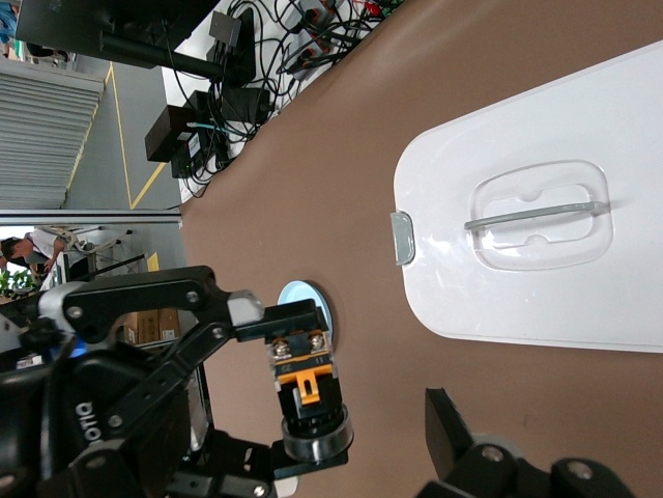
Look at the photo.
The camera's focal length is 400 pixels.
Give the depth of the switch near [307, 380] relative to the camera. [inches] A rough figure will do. about 8 inches
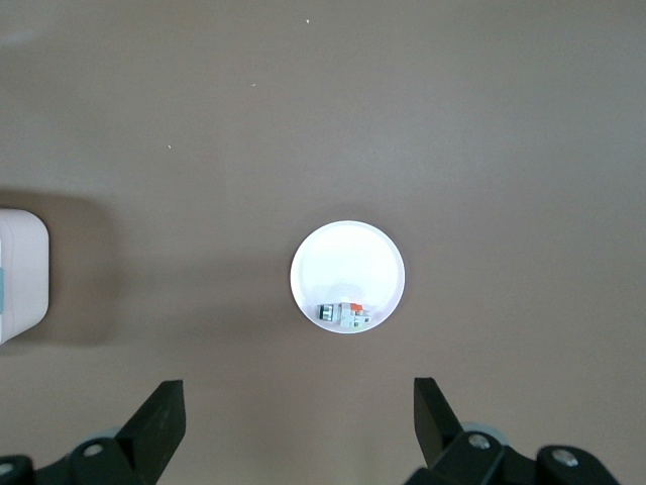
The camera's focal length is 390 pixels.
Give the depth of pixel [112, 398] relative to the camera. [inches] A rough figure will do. about 27 inches
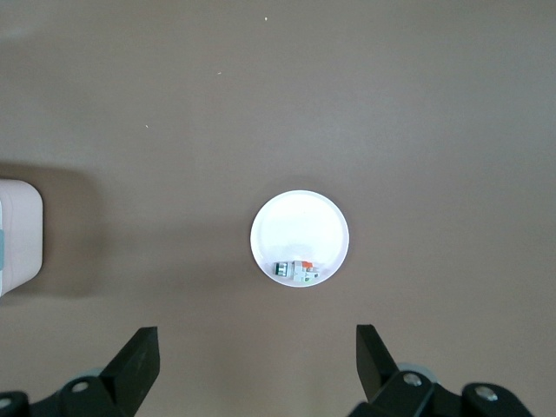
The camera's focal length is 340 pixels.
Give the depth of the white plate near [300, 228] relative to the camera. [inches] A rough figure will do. about 25 inches
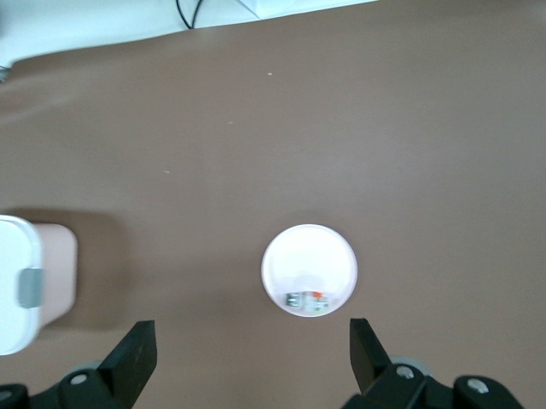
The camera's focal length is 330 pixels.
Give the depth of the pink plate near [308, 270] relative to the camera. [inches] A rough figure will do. about 26 inches
